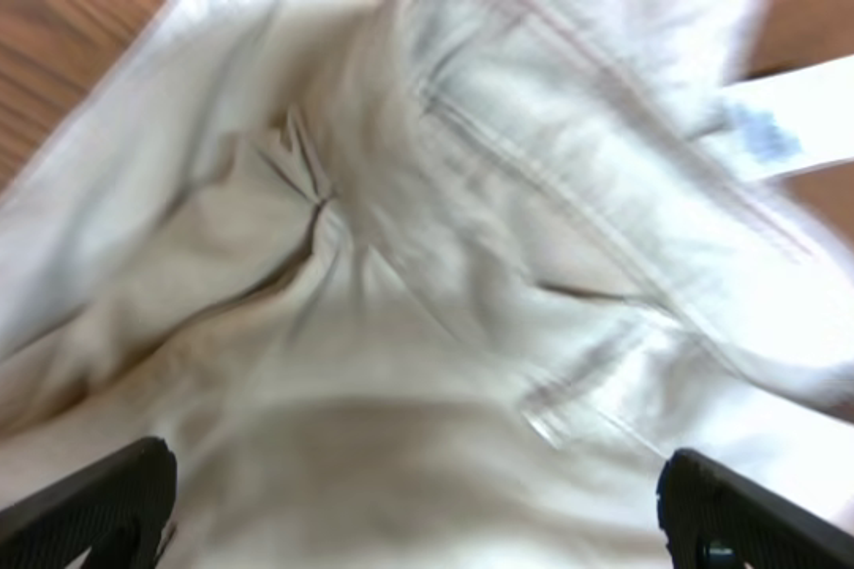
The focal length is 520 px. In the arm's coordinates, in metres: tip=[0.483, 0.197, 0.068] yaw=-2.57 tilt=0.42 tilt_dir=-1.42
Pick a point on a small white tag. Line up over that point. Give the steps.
Small white tag: pixel (815, 97)
Where the gripper would land: (376, 370)
Offset right in the image ~ 0.144 m
Offset up in the image ~ 0.091 m
Image right, in the arm's axes = (cos(yaw), sin(yaw)) = (cos(-2.57), sin(-2.57)) = (-0.841, -0.541)
Image up, in the arm's axes = (-sin(yaw), cos(yaw)) = (0.541, -0.841)
Move = offset right * image right + offset up * image up = 0.144 * (-0.841, -0.541) + 0.091 * (0.541, -0.841) = (-0.072, -0.154) m
Goal = tip + move = (0.483, 0.197) + (-0.072, -0.154) = (0.411, 0.043) m
Distance to move = sqrt((-0.072)**2 + (-0.154)**2) = 0.170 m
Already lined up (within 0.02 m)? 0.170 >= 0.02, so no
